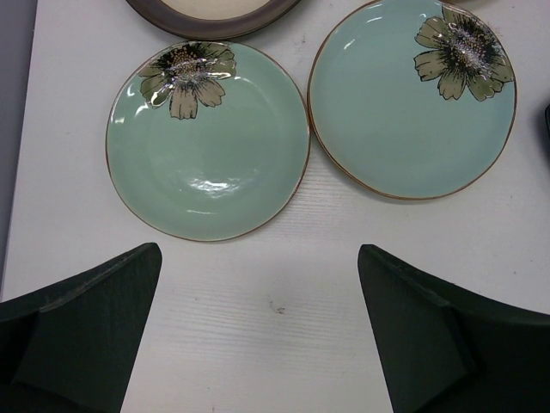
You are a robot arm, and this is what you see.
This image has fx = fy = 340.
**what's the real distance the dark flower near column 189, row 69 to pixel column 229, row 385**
It comes to 31.4 centimeters.

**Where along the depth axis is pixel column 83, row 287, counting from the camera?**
I'd say 9.3 centimeters.

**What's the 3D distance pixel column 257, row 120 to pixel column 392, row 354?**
Around 26.9 centimeters.

